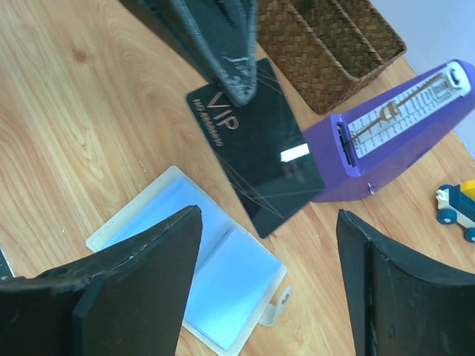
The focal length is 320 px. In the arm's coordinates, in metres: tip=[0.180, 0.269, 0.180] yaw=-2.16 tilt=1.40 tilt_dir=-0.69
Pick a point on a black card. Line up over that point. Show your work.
Black card: at (254, 135)
Where the gripper would land: (249, 227)
Gap right in the picture ≈ -0.009 m
Gap up in the picture ≈ 0.041 m
Picture right, in the arm's axes = (cos(yaw), sin(yaw)) = (cos(-2.16), sin(-2.16)) = (-0.556, -0.831)
Picture up, in the arm's axes = (-sin(yaw), cos(yaw)) = (0.831, -0.556)
Move = gap right × picture right + gap up × picture up = -0.009 × (-0.556, -0.831) + 0.041 × (0.831, -0.556) = (0.039, -0.015) m
Target = tip + move = (0.180, 0.269) + (0.039, -0.015) = (0.219, 0.254) m
Length of the move = √(0.039² + (-0.015)²) = 0.042 m
Lined up before moving (within 0.02 m)? 0.042 ≥ 0.02, so no
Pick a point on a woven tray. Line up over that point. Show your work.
Woven tray: at (347, 41)
Where the gripper would land: (249, 227)
Gap right in the picture ≈ 0.177 m
Gap up in the picture ≈ 0.344 m
Picture right, in the arm's axes = (cos(yaw), sin(yaw)) = (cos(-2.16), sin(-2.16)) = (-0.556, -0.831)
Picture up, in the arm's axes = (-sin(yaw), cos(yaw)) = (0.831, -0.556)
Move = gap right × picture right + gap up × picture up = 0.177 × (-0.556, -0.831) + 0.344 × (0.831, -0.556) = (0.187, -0.338) m
Target = tip + move = (0.180, 0.269) + (0.187, -0.338) = (0.367, -0.069) m
Length of the move = √(0.187² + (-0.338)²) = 0.386 m
Lined up before moving (within 0.02 m)? 0.386 ≥ 0.02, so no
